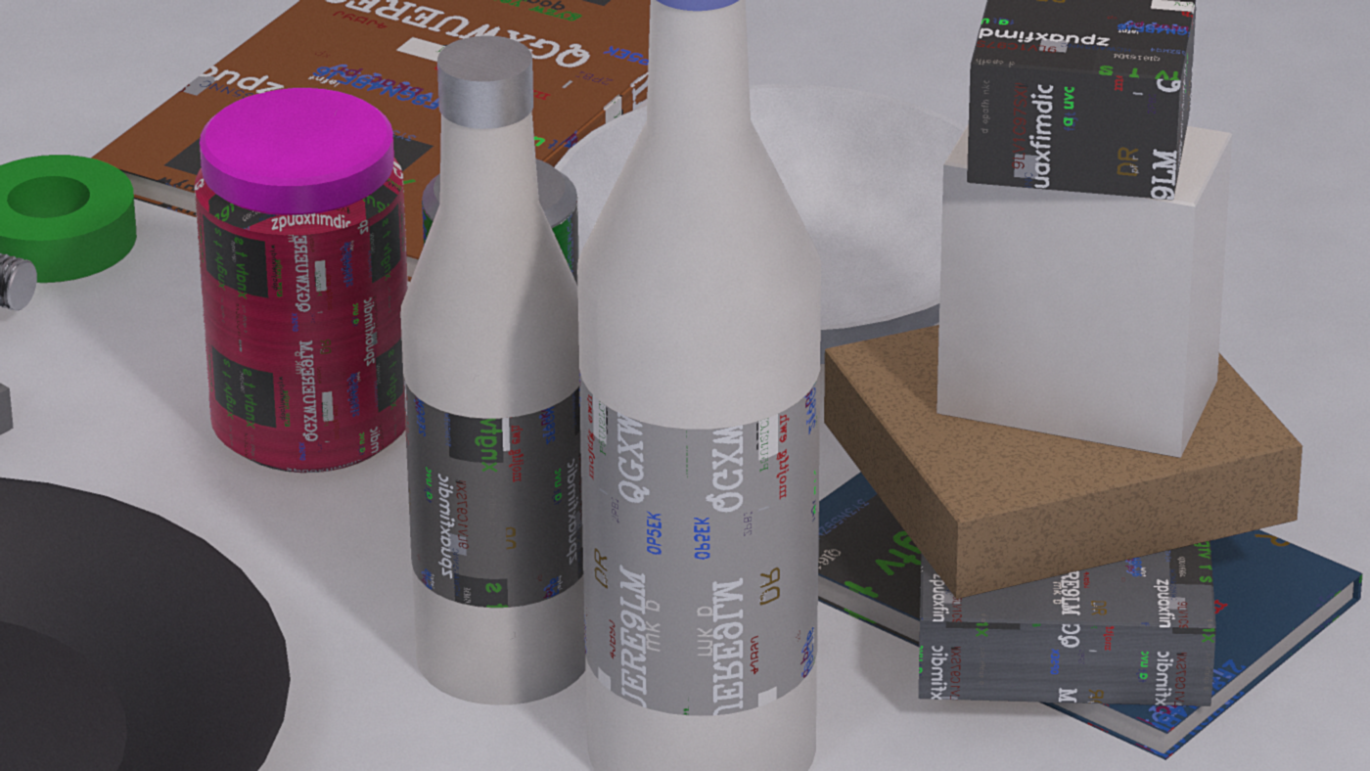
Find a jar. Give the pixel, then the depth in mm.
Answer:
(302,279), 1721 mm

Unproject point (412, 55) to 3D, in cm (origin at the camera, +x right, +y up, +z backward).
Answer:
(-11.1, 13.5, -200.9)

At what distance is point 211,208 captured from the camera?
172.5 centimetres

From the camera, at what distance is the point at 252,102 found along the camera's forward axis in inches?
68.90

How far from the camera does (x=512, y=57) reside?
1.554 meters

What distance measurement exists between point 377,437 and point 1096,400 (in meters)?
0.281

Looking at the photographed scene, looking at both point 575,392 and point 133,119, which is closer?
point 575,392

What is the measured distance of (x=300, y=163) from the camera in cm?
171.3

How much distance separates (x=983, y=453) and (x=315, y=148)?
26.5cm

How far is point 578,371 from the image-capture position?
1604 mm

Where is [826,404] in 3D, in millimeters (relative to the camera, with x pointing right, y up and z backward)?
(49, -7, -1708)

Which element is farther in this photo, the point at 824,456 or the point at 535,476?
the point at 824,456

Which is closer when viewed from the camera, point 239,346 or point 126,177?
point 239,346

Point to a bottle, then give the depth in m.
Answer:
(493, 403), 1.588 m

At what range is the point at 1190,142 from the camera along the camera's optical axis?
1618 mm

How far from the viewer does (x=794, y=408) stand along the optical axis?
1534 millimetres

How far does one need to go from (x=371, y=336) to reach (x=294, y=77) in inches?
10.78

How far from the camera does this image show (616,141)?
6.220 ft

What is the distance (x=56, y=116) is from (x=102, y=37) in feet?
0.222
